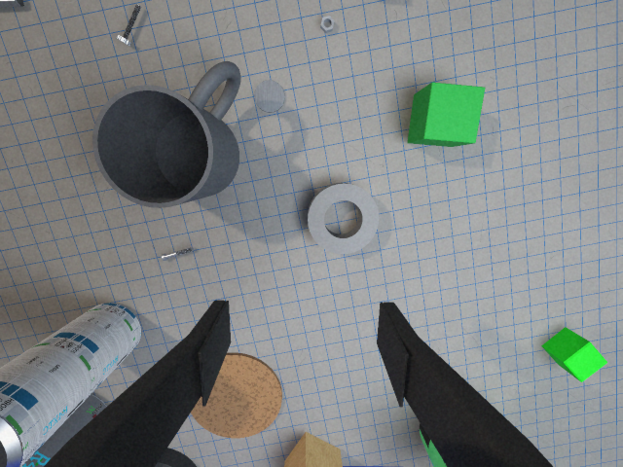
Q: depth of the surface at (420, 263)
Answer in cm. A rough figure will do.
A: 29 cm.
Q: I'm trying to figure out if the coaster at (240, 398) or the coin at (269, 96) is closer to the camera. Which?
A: The coin.
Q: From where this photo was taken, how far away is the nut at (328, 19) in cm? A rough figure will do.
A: 24 cm.
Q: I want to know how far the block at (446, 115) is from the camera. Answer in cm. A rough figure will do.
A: 23 cm.
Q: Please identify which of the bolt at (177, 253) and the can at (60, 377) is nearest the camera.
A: The can.
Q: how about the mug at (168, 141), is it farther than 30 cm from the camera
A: No.
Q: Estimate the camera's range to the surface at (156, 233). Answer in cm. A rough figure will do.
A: 28 cm.
